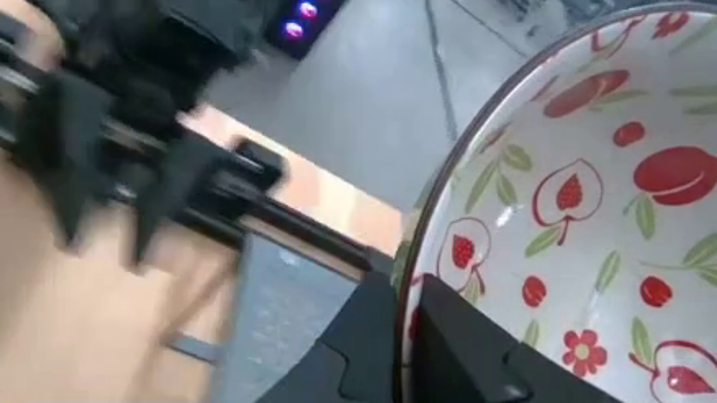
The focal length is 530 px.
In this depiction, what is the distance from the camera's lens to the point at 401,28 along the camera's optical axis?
3691 millimetres

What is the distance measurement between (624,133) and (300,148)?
79.94 inches

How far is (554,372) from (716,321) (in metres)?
0.112

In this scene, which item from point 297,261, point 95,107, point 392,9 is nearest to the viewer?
point 95,107

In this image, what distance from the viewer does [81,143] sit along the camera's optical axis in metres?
0.254

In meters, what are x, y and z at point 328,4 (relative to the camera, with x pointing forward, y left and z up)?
(2.387, 0.138, 0.884)

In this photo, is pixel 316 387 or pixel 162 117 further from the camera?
pixel 162 117

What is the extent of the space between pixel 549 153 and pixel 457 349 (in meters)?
0.080

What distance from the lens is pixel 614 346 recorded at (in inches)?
5.82

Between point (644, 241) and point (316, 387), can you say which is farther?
point (644, 241)

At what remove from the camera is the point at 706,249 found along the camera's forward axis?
149mm

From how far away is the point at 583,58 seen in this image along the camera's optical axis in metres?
0.117

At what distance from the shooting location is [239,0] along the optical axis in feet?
0.961

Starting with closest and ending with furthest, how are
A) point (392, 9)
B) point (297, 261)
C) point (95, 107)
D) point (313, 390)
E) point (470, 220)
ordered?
point (313, 390) → point (470, 220) → point (95, 107) → point (297, 261) → point (392, 9)

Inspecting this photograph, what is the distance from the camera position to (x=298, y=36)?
247.6 centimetres

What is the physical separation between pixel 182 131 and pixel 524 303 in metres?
0.233

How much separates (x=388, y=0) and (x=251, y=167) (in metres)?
3.834

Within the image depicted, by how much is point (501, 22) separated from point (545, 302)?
519.8cm

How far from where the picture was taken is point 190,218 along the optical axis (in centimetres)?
51.8

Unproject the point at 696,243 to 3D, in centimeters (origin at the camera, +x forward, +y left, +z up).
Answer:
(14.9, -9.4, -1.2)

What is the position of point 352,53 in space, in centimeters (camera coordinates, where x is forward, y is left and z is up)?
(297.9, 3.5, 82.7)

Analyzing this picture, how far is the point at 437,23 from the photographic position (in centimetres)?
422.7

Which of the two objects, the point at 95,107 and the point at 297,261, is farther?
the point at 297,261
